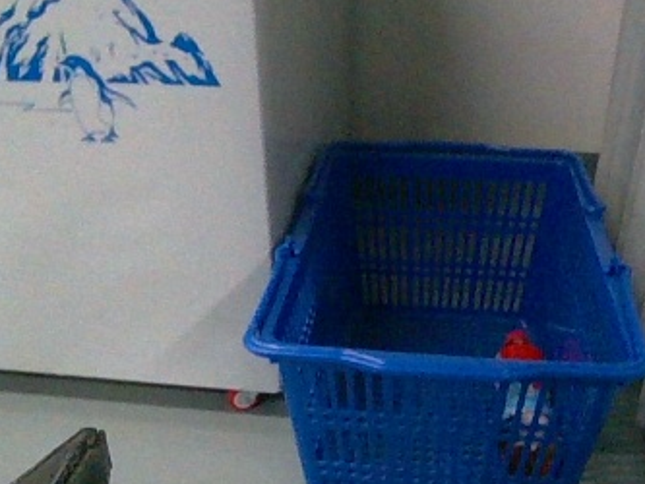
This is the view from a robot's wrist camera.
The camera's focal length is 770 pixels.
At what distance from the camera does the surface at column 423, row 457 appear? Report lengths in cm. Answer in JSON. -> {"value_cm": 74}
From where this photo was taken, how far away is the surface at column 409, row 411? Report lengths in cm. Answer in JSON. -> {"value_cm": 71}
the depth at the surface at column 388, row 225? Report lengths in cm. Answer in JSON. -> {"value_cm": 100}
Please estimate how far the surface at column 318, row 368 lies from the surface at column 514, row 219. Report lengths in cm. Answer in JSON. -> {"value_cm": 41}
